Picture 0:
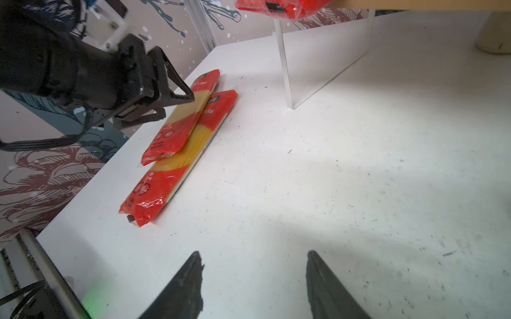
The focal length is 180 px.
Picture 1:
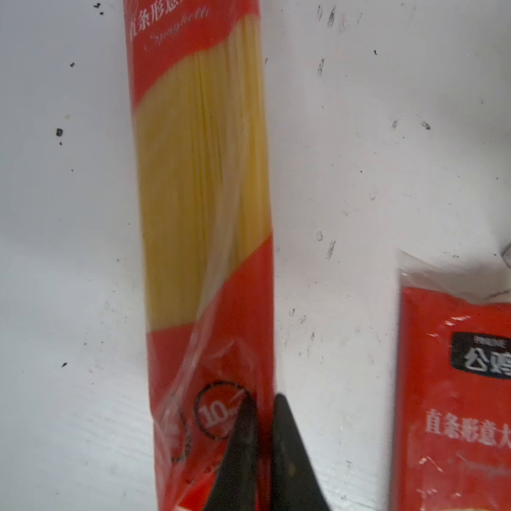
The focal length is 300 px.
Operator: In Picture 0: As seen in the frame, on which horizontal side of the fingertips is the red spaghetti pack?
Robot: left
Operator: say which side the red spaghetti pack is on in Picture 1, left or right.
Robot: right
